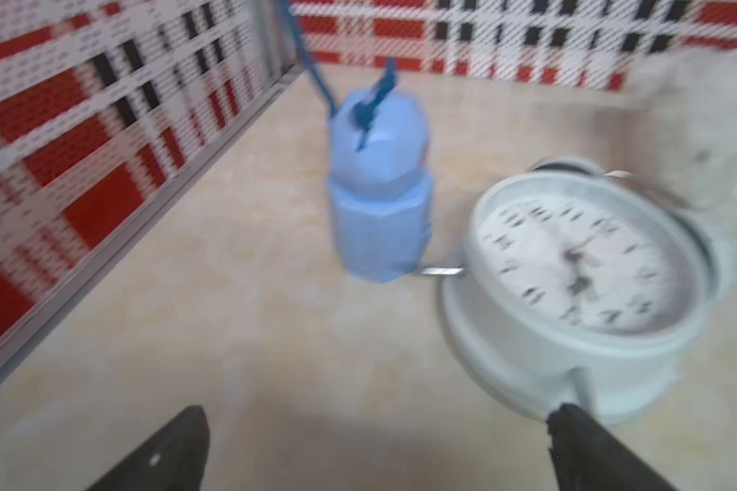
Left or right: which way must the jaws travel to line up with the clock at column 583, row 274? Right.
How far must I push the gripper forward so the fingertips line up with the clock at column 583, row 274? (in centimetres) 6.9 cm.
